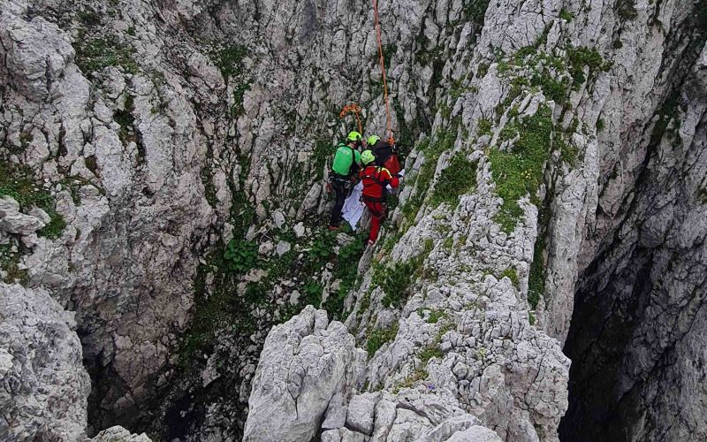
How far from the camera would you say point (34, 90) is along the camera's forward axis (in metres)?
14.9

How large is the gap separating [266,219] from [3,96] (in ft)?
31.1

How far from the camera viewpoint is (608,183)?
1862cm

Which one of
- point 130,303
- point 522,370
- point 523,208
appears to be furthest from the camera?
point 130,303

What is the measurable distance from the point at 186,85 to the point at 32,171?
6949mm

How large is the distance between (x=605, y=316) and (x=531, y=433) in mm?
13594

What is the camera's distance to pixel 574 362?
2252 centimetres

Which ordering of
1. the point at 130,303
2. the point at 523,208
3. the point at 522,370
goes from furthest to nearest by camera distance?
1. the point at 130,303
2. the point at 523,208
3. the point at 522,370

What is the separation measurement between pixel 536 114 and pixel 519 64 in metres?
2.09

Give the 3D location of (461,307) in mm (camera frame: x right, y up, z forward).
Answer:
(2478, -1972, 11398)

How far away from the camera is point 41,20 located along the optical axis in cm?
1557

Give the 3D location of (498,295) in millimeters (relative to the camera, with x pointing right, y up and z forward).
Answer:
(3272, -1681, 11211)

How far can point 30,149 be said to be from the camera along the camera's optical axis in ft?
48.5

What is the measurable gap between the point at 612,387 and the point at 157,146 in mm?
20638

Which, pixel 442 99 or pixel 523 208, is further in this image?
pixel 442 99

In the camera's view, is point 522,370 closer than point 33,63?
Yes

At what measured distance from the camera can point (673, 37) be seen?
18203 millimetres

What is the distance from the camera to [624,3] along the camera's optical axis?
17000mm

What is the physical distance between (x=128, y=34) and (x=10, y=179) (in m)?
7.08

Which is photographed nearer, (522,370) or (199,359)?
(522,370)

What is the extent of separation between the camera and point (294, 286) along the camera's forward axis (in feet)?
62.2

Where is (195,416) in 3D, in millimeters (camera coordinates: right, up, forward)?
(-5904, -7327, 18641)

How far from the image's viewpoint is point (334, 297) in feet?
59.6
